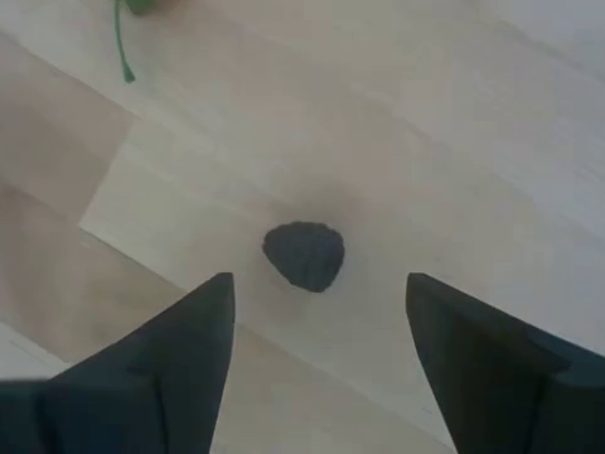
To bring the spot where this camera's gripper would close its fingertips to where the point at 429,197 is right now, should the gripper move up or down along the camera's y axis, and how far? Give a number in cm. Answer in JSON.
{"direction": "up", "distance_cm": 2.9}

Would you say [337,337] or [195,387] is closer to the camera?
[195,387]

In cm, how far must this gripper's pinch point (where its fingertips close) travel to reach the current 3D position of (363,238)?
3.9

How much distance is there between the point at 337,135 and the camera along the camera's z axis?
0.464ft

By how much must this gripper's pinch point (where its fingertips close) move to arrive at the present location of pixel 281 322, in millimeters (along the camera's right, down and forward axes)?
(-15, 15, 36)

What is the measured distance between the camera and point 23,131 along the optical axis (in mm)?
146

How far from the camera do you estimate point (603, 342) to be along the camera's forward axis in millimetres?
141

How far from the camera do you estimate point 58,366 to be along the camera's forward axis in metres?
0.149

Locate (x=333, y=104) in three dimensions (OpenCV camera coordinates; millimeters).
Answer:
(10, -42, 141)

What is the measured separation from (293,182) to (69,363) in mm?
107

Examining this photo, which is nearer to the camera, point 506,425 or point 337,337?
point 506,425

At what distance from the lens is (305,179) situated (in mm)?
143

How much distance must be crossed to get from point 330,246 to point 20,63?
13.0cm

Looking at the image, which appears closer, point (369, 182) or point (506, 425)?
point (506, 425)

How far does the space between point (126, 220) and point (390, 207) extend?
94mm

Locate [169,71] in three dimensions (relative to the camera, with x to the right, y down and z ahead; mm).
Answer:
(-47, -55, 142)

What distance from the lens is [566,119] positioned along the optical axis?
139mm

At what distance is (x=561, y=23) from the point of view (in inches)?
5.42

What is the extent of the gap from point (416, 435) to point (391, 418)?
0.036ft

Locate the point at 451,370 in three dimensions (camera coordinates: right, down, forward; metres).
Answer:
(0.031, 0.030, 0.086)

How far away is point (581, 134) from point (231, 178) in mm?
120

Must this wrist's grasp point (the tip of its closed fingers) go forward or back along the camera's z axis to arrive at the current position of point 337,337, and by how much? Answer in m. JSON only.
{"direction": "forward", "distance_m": 0.036}

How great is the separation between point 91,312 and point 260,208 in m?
0.073

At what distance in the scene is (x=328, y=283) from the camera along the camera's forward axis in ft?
0.465

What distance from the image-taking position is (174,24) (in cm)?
14.0
